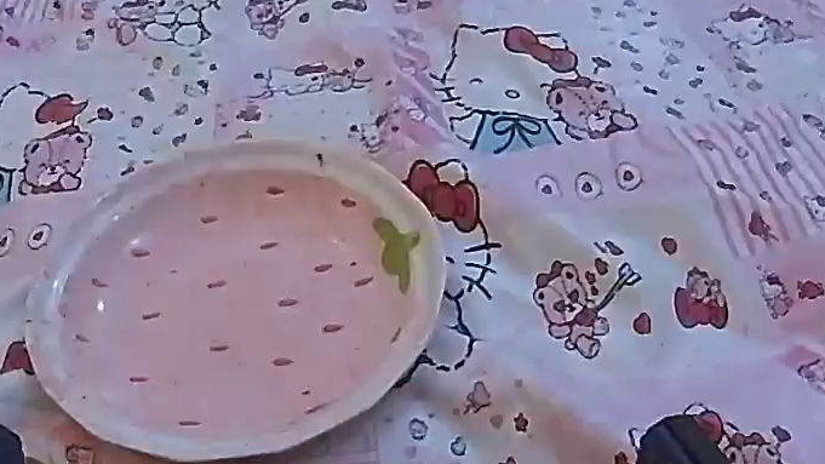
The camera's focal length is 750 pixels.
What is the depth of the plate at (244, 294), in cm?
34.6
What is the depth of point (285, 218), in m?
0.400
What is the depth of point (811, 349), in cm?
27.9
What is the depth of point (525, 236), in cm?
35.1
